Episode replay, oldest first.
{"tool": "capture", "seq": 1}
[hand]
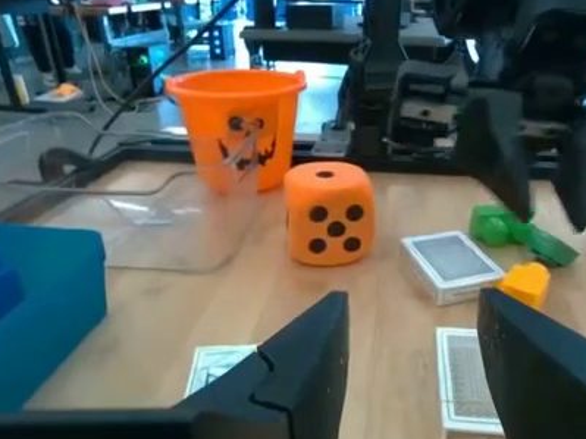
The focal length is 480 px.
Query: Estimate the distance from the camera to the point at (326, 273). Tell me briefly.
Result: 44.5 centimeters, roughly.
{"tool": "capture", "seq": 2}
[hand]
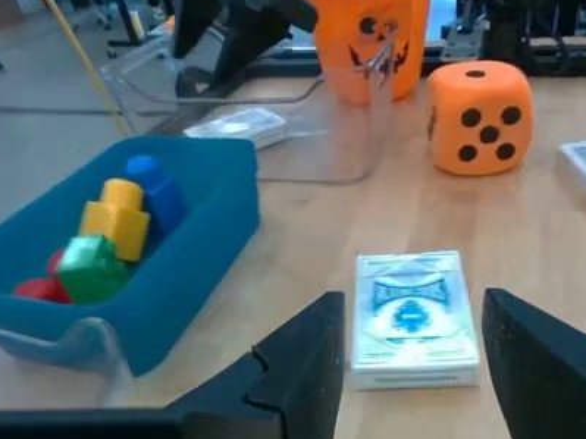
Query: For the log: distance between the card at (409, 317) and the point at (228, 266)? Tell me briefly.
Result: They're about 14.3 centimeters apart.
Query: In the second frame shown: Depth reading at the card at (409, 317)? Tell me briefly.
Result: It's about 26.1 centimeters away.
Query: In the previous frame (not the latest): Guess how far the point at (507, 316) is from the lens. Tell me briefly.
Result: Looks like 8.3 centimeters.
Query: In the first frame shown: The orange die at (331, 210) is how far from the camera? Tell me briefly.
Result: It's 42.7 centimeters away.
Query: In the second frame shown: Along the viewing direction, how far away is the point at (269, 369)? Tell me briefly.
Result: The camera is 6.9 centimeters from the point at (269, 369).
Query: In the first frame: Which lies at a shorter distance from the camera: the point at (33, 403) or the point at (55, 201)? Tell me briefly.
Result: the point at (33, 403)
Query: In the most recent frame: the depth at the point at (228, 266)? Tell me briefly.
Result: That's 34.9 centimeters.
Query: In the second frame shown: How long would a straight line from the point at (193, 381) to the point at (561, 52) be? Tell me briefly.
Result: They're about 57.6 centimeters apart.
